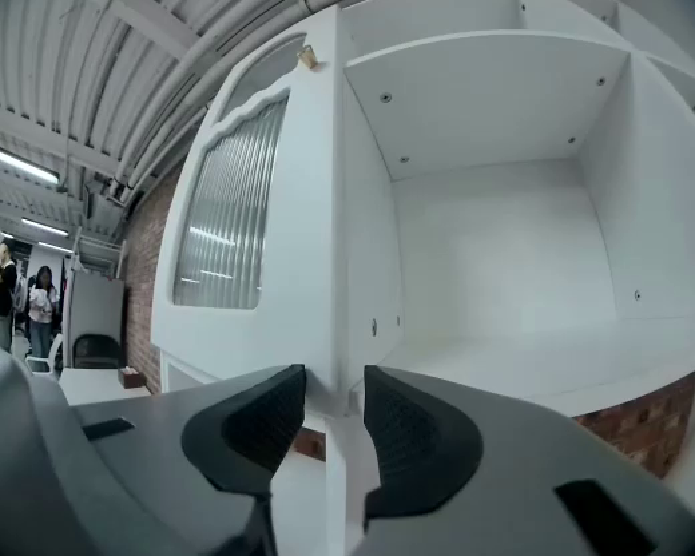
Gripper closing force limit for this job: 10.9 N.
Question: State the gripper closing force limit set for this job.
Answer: The gripper closing force limit is 10.9 N.

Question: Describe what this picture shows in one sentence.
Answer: A two-fingered gripper is in front of a white cabinet with empty open shelves and a ribbed-glass door, in a room with a brick wall and people in the background.

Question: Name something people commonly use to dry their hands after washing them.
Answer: People commonly use a towel to dry their hands.

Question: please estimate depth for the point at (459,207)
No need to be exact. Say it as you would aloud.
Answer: Thirty-two centimetres.

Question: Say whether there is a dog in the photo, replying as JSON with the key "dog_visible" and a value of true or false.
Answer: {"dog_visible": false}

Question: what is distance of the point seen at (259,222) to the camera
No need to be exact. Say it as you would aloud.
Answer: Sixteen centimetres.

